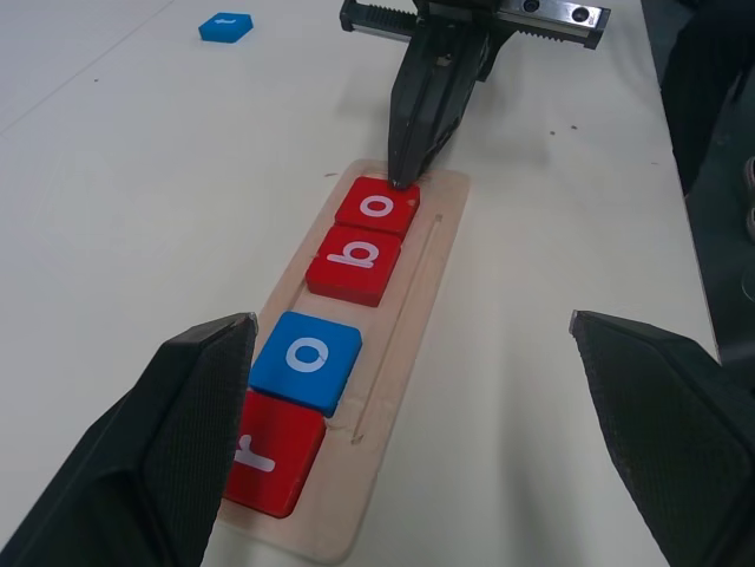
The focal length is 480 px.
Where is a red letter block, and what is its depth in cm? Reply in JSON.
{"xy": [352, 265], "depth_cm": 18.0}
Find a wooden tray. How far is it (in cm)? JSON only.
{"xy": [321, 528], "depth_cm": 12.5}
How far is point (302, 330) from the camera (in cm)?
15.9
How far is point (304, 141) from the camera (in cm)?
25.2
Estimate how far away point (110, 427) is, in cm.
6.2
